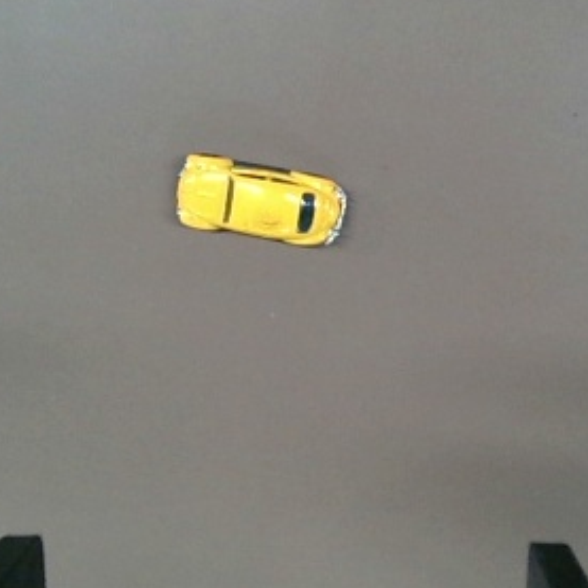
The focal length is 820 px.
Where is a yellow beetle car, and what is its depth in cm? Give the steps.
Location: (296, 209)
Endpoints: (179, 188), (343, 214)
Size in pixels = √((343 - 179)² + (214 - 188)²) = 166 px
Real size ≈ 10.5 cm
Depth = focal length × real size / size in pixels = 820 × 10.5 / 166 = 51.9 cm
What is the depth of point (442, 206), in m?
0.548
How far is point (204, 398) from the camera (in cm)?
57.7
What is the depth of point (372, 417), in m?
0.575
